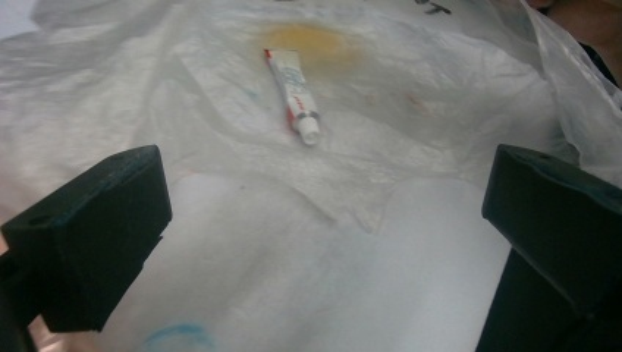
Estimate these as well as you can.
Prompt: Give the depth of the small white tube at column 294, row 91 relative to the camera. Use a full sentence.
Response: The z-distance from the camera to the small white tube at column 294, row 91 is 25.8 centimeters.

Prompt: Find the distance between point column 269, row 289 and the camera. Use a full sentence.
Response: The camera is separated from point column 269, row 289 by 16.9 centimeters.

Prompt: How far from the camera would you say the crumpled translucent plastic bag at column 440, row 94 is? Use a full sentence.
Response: The crumpled translucent plastic bag at column 440, row 94 is at a depth of 30.5 centimeters.

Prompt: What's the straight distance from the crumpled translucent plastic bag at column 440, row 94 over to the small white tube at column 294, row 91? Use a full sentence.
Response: Measured point to point, the crumpled translucent plastic bag at column 440, row 94 and the small white tube at column 294, row 91 are 14.7 centimeters apart.

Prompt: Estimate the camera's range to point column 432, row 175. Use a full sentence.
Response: From the lens, point column 432, row 175 is about 23.9 centimeters away.

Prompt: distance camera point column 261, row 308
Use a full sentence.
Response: Looking through the camera, point column 261, row 308 is about 16.3 centimeters away.

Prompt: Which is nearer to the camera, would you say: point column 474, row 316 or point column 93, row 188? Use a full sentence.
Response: Of point column 474, row 316 and point column 93, row 188, the camera is closer to point column 93, row 188.

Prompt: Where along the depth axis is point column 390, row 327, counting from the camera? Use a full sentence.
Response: The depth of point column 390, row 327 is 16.6 centimeters.

